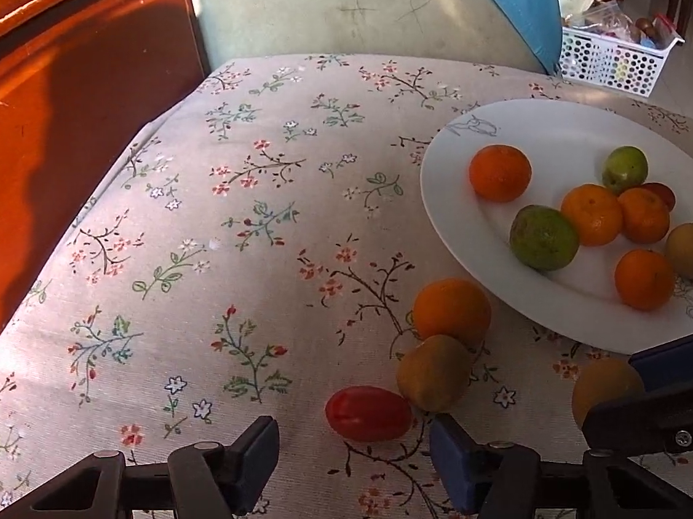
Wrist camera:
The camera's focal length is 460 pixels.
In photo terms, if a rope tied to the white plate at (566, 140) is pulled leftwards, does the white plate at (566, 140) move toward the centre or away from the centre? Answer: toward the centre
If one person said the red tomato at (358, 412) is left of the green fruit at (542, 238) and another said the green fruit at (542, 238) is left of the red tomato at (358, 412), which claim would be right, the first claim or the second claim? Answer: the first claim
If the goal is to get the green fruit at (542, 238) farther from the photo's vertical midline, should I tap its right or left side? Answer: left
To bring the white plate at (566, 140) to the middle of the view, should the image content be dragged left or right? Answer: left
